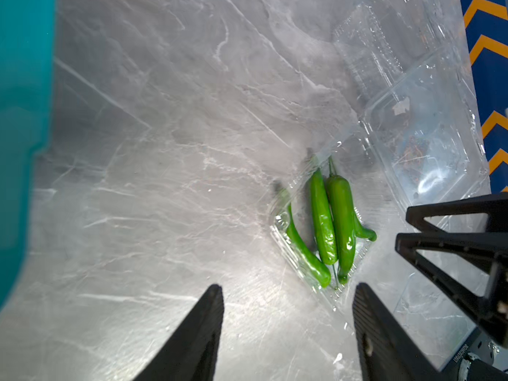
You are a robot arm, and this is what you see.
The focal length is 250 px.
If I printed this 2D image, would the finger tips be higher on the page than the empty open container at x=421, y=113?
no
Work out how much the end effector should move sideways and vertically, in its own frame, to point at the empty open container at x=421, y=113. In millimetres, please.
212 mm to the right; 30 mm down
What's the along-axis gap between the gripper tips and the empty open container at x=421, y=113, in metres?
about 0.323 m
